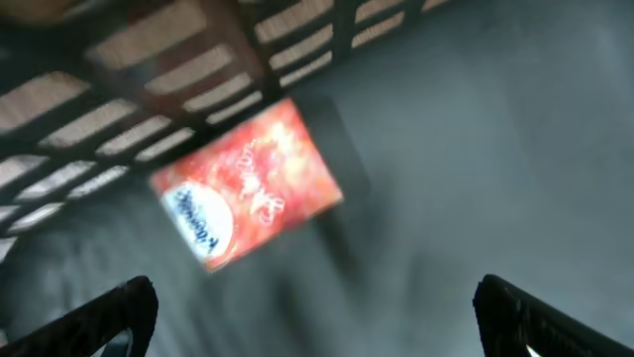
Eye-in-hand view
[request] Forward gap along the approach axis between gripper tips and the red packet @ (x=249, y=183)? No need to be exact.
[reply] Roughly 3 inches ahead of the tips.
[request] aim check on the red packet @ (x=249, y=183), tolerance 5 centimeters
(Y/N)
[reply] Y
